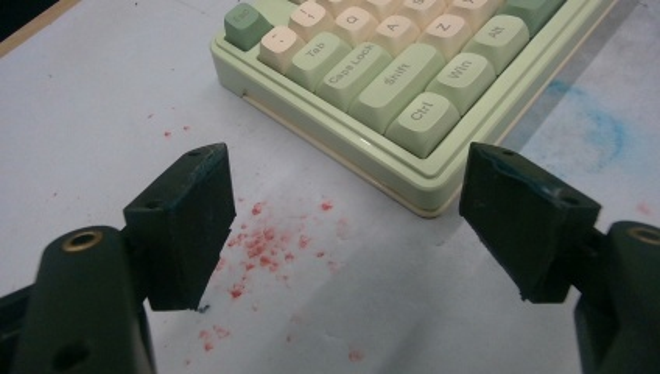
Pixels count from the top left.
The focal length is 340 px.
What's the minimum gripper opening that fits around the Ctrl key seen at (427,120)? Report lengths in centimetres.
2.2 cm
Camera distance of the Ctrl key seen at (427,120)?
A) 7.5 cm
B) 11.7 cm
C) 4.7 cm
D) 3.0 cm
B) 11.7 cm
